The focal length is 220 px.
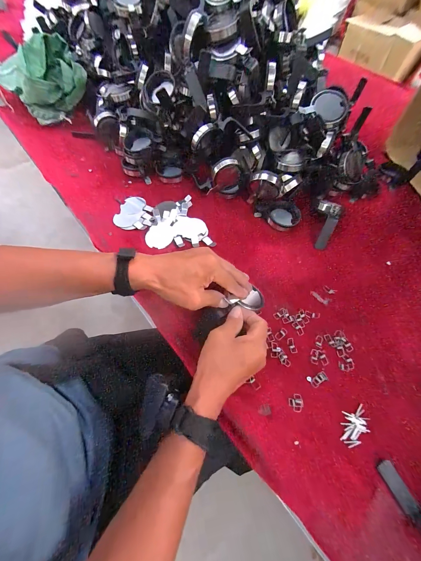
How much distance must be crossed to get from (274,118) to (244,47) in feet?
0.42

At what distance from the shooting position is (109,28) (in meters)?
0.60

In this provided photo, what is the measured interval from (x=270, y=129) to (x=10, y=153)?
1810 mm

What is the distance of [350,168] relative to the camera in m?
0.50

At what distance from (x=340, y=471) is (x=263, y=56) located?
2.193ft

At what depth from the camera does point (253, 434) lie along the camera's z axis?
31.6 cm

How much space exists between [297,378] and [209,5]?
2.213 feet

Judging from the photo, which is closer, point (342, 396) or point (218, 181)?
point (342, 396)

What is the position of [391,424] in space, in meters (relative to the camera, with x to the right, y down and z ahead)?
(0.259, 0.205, 0.321)

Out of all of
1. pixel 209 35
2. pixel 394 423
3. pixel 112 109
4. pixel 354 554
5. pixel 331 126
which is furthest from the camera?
pixel 112 109

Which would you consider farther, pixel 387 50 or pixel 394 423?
pixel 387 50

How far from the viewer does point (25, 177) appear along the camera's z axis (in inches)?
56.03

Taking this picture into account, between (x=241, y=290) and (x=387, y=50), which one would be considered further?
(x=387, y=50)

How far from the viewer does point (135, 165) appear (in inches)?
20.25

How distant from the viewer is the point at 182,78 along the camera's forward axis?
17.67 inches

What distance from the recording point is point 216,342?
29.0cm

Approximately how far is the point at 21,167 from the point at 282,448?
195.9 cm

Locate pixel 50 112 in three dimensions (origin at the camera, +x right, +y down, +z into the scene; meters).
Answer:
(-0.411, -0.432, 0.576)

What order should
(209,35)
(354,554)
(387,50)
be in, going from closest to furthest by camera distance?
(354,554), (209,35), (387,50)

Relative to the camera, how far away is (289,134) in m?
0.48

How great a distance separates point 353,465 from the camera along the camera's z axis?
295 mm

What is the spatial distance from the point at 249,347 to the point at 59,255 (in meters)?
0.27

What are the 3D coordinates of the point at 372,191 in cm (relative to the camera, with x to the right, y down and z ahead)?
(37.0, -20.4, 51.4)
